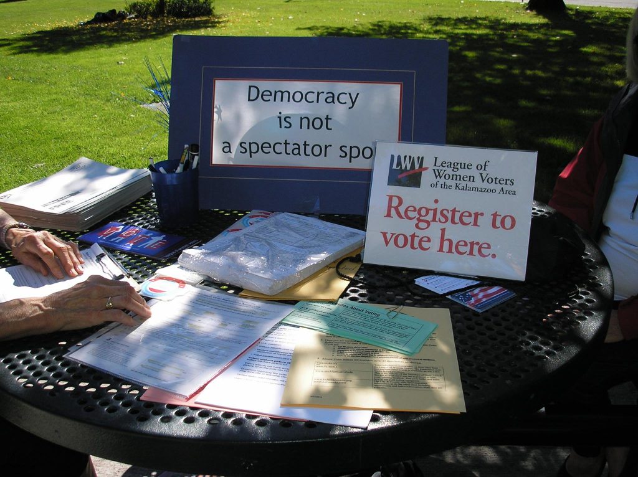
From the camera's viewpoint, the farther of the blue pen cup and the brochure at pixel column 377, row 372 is the blue pen cup.
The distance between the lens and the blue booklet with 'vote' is 1.44 metres.
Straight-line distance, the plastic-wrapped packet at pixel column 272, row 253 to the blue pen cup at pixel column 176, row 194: 0.22 metres.
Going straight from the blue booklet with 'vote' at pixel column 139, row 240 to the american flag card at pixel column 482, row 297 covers 0.55 metres.
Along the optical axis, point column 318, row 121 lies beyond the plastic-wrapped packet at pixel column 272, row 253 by 0.21 metres.
